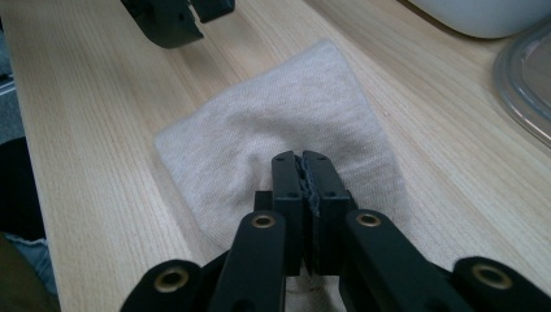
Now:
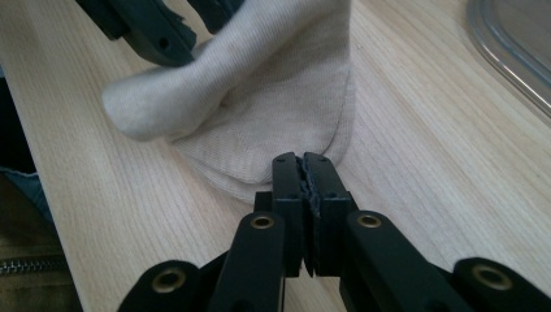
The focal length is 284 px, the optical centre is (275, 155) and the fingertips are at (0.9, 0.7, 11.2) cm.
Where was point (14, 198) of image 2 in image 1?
[17, 268]
